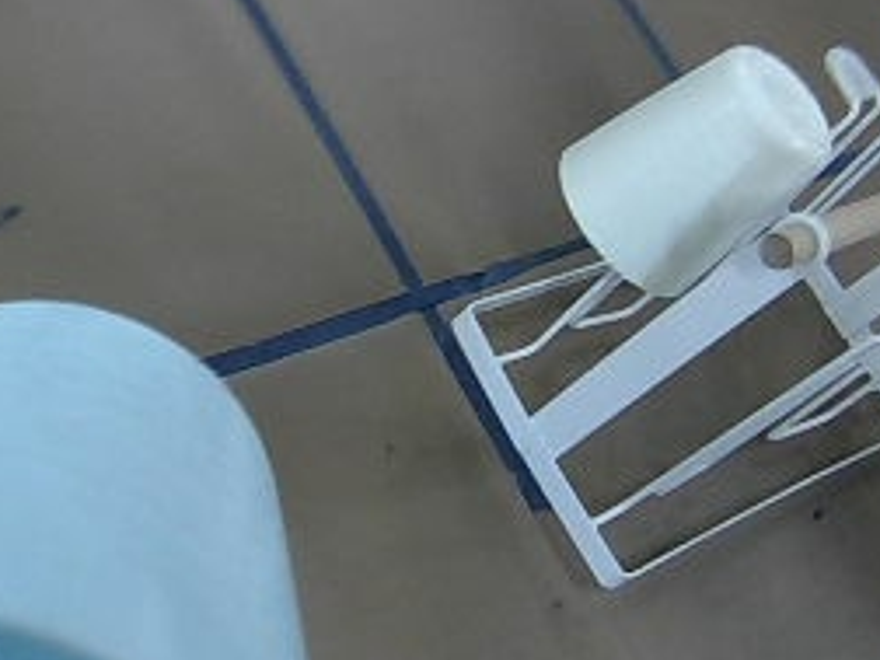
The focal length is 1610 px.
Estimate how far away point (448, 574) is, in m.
0.641
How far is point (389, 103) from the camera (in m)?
0.803
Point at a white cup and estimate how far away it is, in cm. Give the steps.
Position in the image: (707, 158)
Edges: (595, 243), (797, 82)
Apparent size = sqrt((797 - 595)^2 + (243 - 82)^2) = 258 px
True size ≈ 9.6 cm
Distance from the camera = focal length * true size / apparent size = 1610 * 9.6 / 258 = 59.9 cm
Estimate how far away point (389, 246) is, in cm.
74.1
